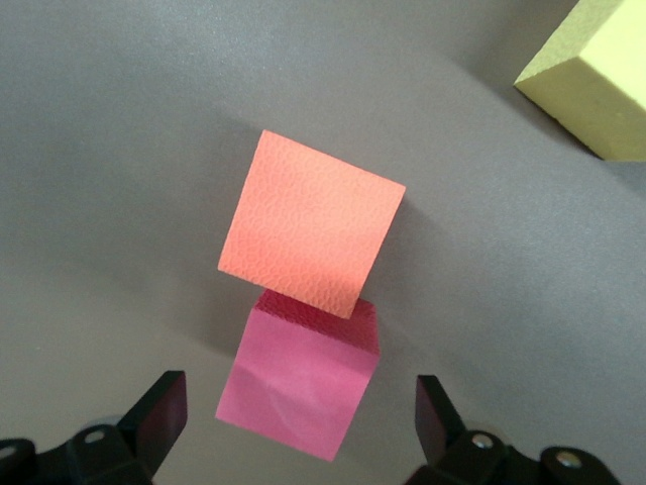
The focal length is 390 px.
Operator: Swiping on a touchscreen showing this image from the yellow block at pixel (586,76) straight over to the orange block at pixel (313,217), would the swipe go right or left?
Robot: left
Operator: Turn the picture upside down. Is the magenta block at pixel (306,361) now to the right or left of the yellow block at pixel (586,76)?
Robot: right
